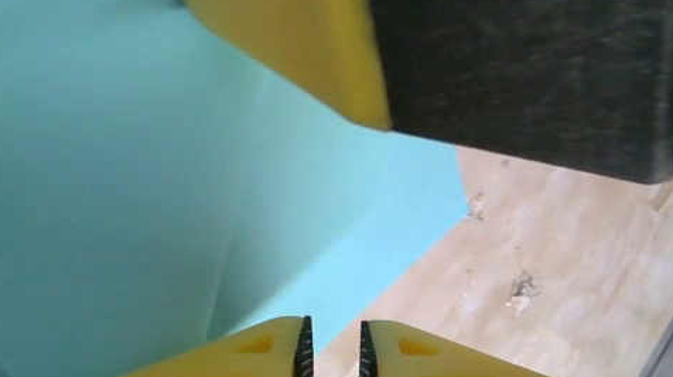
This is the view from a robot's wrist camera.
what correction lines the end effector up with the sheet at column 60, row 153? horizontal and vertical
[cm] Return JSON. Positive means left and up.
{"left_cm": 4.0, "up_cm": 3.6}

